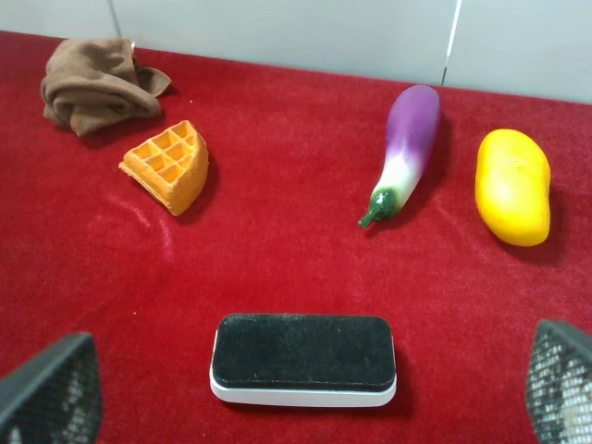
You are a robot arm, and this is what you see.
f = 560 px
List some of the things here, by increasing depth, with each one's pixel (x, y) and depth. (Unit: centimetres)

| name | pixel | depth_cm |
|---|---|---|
| black and white eraser | [269, 359] | 38.7 |
| yellow mango | [512, 176] | 47.5 |
| waffle piece | [172, 165] | 51.6 |
| purple eggplant | [413, 122] | 53.5 |
| brown cloth | [88, 86] | 56.3 |

